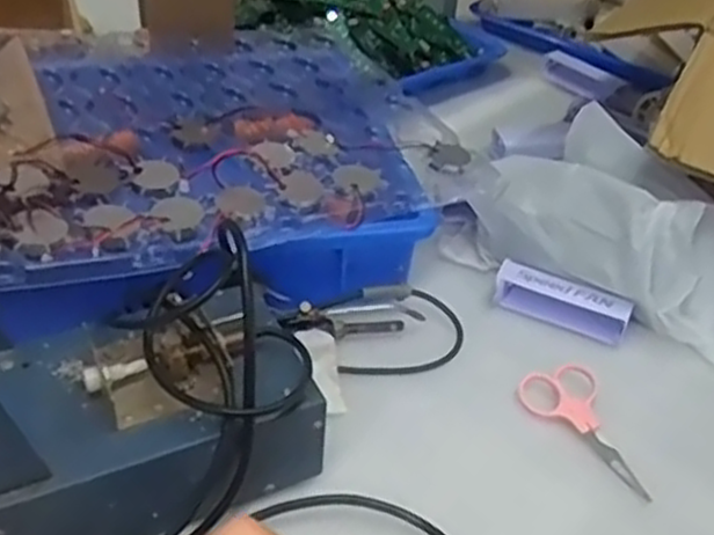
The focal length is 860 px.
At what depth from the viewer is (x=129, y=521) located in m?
0.464

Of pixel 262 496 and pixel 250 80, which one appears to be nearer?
pixel 262 496

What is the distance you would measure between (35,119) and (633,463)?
47.0cm

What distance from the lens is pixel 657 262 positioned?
61.3 centimetres

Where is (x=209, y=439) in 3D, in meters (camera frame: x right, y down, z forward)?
(-0.076, 0.089, 0.450)

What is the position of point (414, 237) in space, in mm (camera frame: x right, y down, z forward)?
(40, -21, 599)

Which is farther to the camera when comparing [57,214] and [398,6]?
[398,6]

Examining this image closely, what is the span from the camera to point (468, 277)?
677 millimetres

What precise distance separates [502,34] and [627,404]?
1.872 feet

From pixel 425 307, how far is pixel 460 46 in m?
0.418

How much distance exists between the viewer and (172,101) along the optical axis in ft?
2.205

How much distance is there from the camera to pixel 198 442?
1.475 feet

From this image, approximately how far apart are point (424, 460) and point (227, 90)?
0.345 m

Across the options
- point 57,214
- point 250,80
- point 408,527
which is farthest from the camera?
point 250,80

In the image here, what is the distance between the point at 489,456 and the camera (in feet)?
1.738

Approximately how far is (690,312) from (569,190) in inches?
4.99

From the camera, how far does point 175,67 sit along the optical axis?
71.6 centimetres

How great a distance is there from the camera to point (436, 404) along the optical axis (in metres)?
0.563

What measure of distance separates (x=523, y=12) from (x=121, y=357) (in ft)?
2.402

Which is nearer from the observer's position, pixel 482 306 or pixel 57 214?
pixel 57 214

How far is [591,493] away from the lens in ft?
1.675

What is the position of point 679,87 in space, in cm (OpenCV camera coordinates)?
(23.3, -13.0, 61.1)

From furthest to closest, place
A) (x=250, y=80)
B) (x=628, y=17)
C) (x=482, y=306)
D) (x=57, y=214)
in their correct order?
(x=628, y=17), (x=250, y=80), (x=482, y=306), (x=57, y=214)
